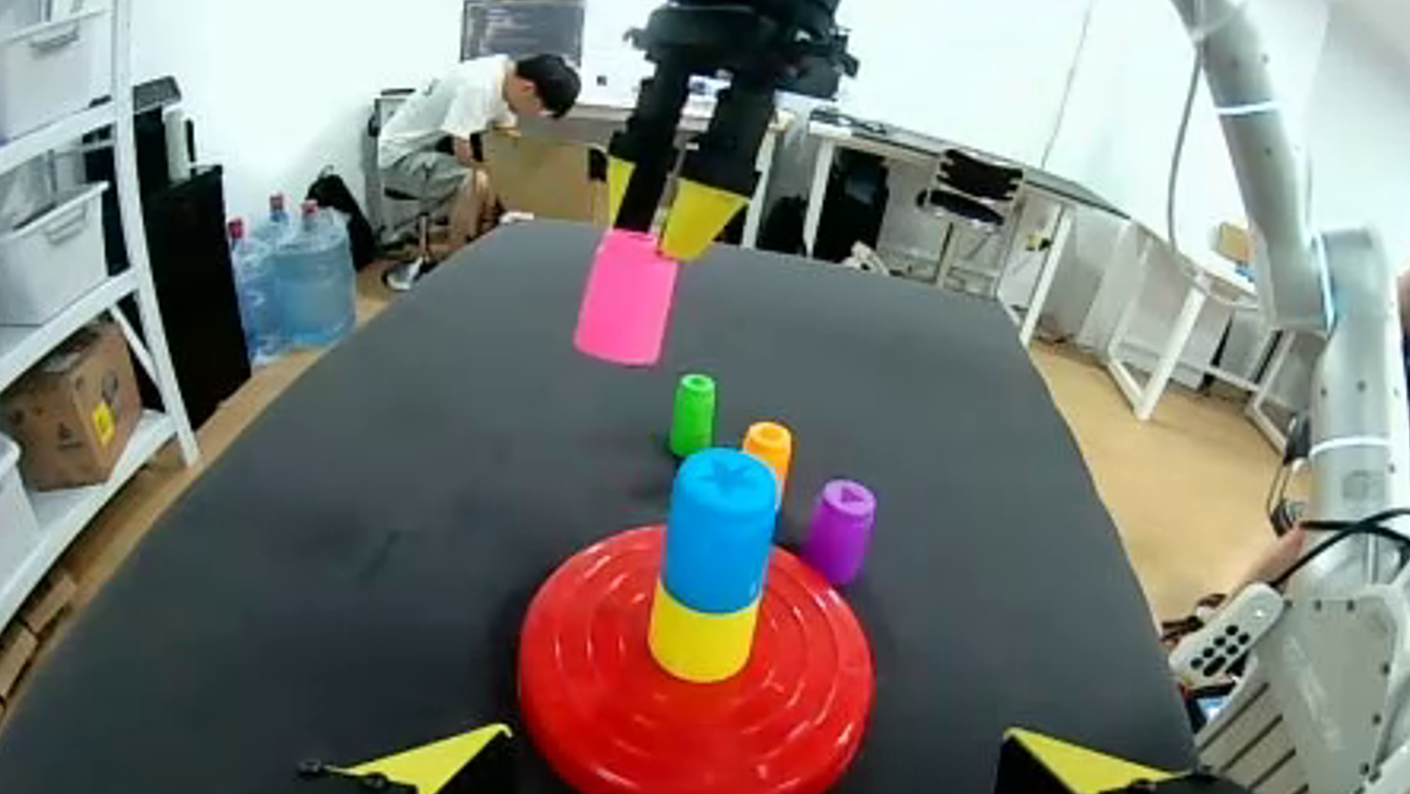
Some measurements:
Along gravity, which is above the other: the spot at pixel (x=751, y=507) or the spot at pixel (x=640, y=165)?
The spot at pixel (x=640, y=165).

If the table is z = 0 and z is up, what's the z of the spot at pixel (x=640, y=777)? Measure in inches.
0.8 inches.

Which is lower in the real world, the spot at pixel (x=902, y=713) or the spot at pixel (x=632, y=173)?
The spot at pixel (x=902, y=713).

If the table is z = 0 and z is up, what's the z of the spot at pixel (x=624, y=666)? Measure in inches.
0.9 inches.

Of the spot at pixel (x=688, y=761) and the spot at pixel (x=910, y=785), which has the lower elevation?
The spot at pixel (x=910, y=785).

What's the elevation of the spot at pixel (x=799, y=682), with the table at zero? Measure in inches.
0.9 inches.

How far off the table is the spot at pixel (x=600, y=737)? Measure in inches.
0.9 inches.

